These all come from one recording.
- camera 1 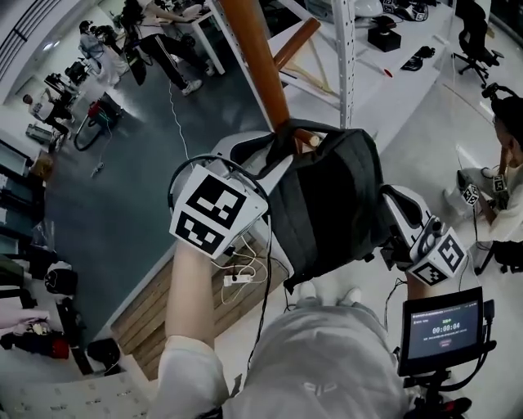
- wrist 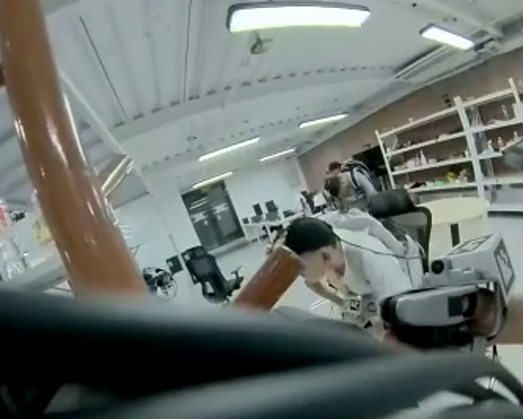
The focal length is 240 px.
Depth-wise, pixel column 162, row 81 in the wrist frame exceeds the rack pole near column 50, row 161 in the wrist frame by 6.9 ft.
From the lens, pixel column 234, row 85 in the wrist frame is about 9.6 ft away.
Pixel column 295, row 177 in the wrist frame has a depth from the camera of 14.5 ft.
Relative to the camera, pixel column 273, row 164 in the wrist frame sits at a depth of 14.2 ft.
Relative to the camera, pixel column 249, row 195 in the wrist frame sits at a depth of 13.3 ft.
